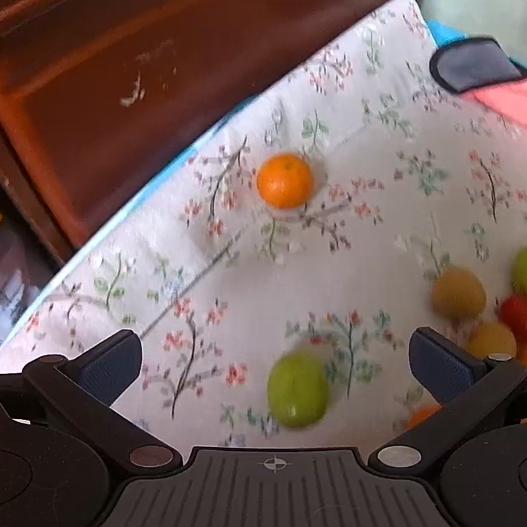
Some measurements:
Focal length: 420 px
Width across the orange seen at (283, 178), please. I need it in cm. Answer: 3.3 cm
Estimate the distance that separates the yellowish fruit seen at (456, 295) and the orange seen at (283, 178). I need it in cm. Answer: 11.5 cm
